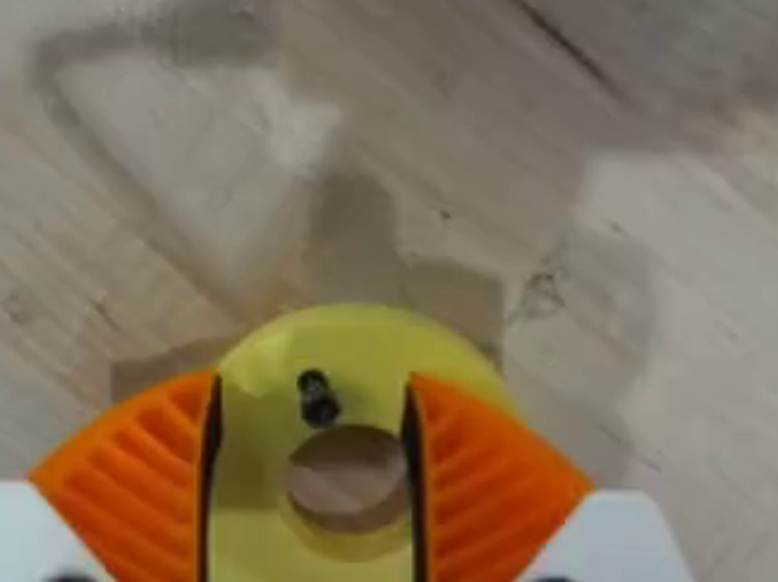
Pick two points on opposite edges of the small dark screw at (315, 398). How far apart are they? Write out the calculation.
Physical size ≈ 1.4 cm
Opposite edges: (302, 372), (329, 426)
Size in pixels = √((329 − 302)² + (426 − 372)²) = 60 px
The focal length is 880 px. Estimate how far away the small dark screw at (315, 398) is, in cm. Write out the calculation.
Distance from the camera = focal length × physical size ÷ size in pixels = 880 × 1.4 ÷ 60 = 20.5 cm
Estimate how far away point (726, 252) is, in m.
0.213
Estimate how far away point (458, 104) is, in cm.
20.5
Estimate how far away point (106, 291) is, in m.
0.220
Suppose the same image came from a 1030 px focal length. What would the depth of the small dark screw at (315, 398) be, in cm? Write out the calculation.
Distance from the camera = focal length × physical size ÷ size in pixels = 1030 × 1.4 ÷ 60 = 24.0 cm
